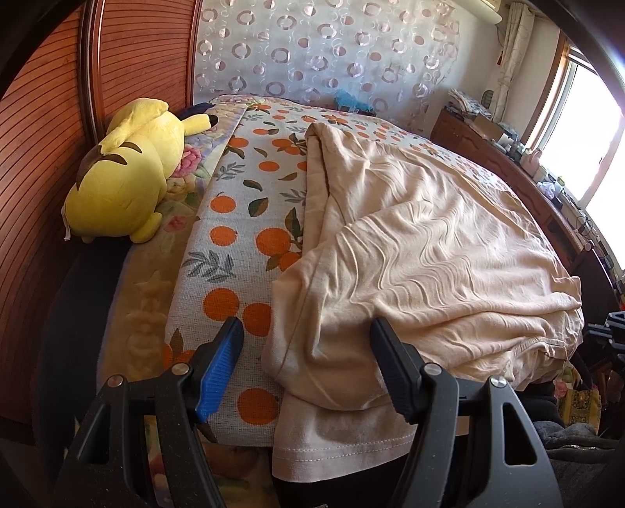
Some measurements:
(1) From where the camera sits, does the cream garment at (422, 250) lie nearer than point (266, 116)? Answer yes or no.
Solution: Yes
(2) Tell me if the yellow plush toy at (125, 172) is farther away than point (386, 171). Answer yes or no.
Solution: Yes
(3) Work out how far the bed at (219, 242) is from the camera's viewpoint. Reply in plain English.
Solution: The bed at (219, 242) has a depth from the camera of 154 millimetres.
